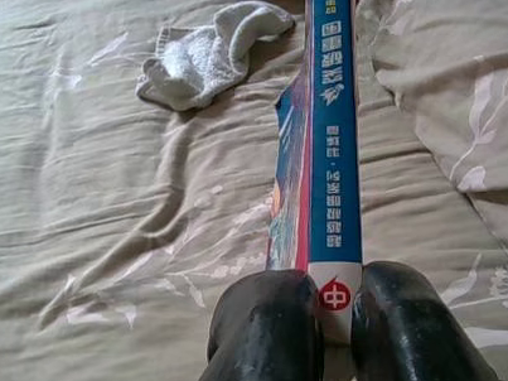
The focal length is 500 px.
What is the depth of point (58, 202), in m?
0.522
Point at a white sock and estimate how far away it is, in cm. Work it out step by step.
Position in the image: (207, 53)
Endpoints: (141, 99), (272, 5)
Apparent span = √((272 - 141)² + (99 - 5)²) = 161 px
True span ≈ 20.7 cm
Distance from the camera = focal length · true span / apparent span = 500 · 20.7 / 161 = 64.3 cm
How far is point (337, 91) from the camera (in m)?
0.129
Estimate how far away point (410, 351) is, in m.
0.066
